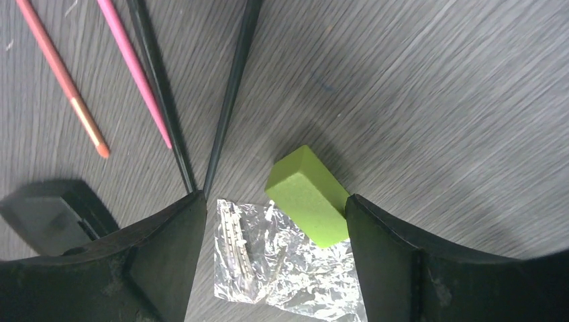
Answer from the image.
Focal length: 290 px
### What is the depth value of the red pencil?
Roughly 13.7 cm.

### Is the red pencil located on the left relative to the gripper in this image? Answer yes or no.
yes

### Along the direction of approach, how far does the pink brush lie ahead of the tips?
4.8 cm forward.

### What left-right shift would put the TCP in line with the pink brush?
Maybe 7.0 cm to the left.

